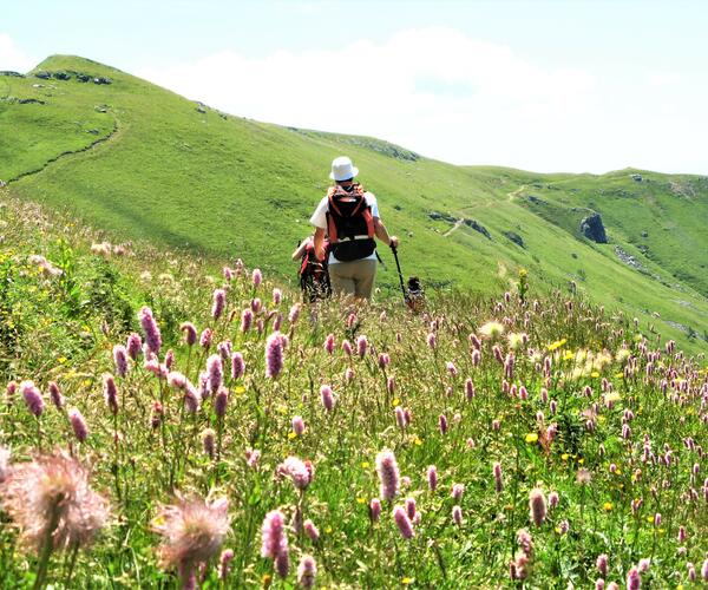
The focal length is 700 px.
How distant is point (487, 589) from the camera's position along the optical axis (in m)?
3.07

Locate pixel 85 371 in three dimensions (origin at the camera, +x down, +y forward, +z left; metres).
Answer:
(0.55, 5.07, 1.95)

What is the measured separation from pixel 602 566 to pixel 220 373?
2.13 m

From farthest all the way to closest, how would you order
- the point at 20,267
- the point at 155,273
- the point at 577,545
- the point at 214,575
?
1. the point at 155,273
2. the point at 20,267
3. the point at 577,545
4. the point at 214,575

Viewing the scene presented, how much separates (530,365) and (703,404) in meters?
1.87

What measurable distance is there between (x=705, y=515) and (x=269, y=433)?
11.4 feet

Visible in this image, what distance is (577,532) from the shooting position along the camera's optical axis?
4762 mm

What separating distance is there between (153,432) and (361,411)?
1.69m

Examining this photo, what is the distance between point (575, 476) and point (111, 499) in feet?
13.9

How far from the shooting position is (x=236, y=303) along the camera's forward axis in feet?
27.7

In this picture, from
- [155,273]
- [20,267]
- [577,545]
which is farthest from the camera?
[155,273]

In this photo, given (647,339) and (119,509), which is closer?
(119,509)

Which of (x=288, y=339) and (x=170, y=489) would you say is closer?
(x=170, y=489)

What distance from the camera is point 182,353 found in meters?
8.07

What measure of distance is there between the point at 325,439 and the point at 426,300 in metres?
8.28

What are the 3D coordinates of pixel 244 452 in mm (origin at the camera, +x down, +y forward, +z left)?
(733, 3252, 508)

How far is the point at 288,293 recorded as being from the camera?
529 inches

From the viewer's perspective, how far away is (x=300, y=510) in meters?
2.63

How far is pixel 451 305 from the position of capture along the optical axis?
1207 cm

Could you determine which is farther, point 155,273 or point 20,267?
point 155,273

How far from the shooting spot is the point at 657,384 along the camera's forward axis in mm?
8109

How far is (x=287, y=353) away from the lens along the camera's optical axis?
206 inches

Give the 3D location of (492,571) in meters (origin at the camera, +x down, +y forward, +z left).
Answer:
(1.49, 3.77, -0.75)
